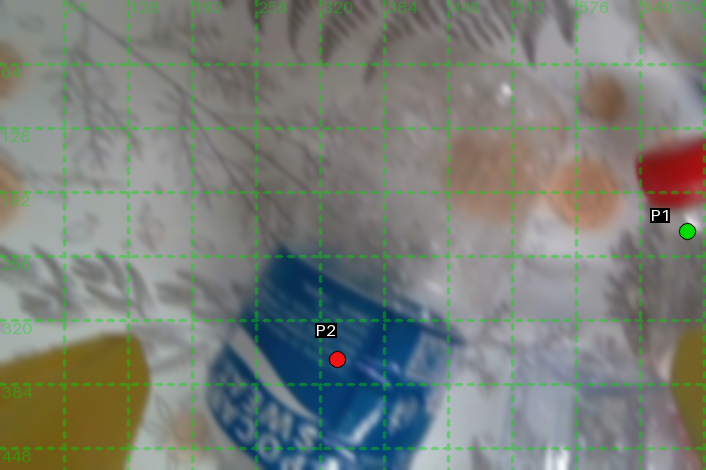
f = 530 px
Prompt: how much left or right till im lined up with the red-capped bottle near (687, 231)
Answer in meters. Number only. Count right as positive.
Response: 0.099

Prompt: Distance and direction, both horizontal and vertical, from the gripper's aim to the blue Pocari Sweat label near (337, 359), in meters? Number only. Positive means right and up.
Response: (-0.017, -0.027)

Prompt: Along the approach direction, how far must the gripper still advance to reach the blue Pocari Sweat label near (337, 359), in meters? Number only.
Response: 0.025

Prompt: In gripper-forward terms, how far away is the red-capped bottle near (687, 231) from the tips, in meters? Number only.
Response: 0.087

